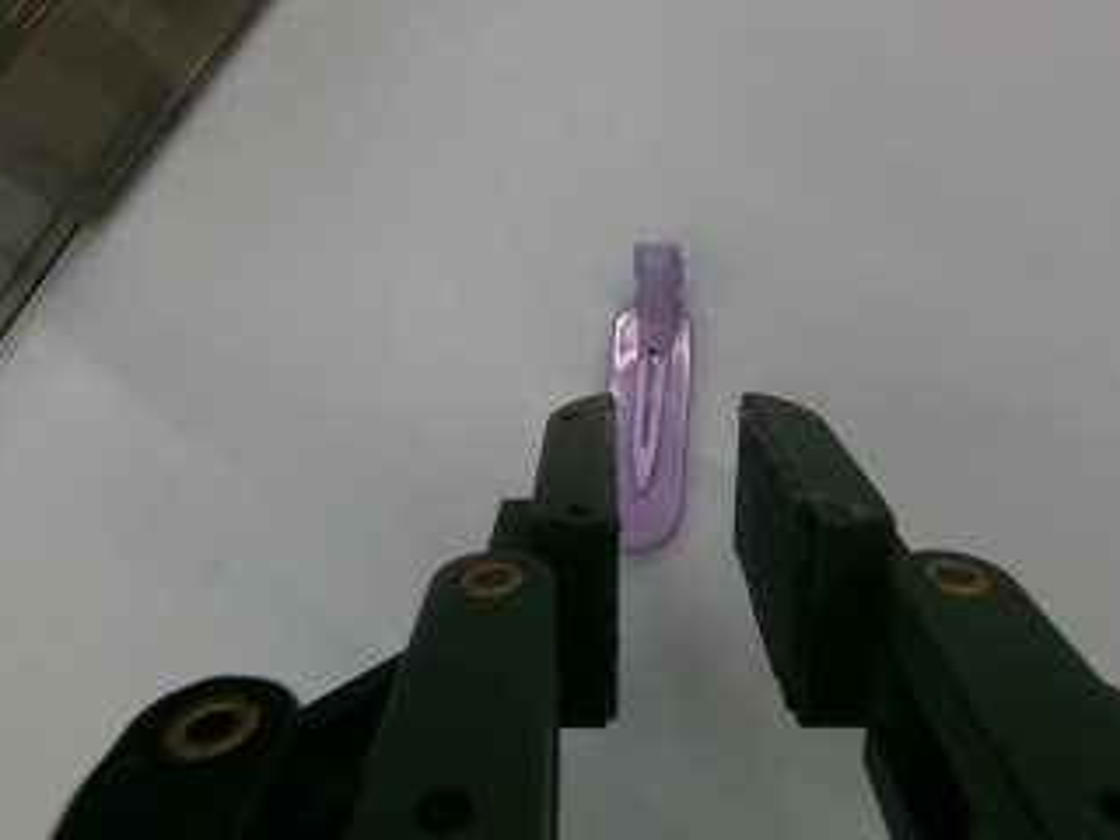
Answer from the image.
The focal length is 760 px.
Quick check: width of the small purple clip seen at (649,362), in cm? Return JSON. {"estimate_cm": 1.3}
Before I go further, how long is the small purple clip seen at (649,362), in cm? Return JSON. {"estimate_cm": 5.5}
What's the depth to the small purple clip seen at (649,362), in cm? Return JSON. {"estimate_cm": 13.9}
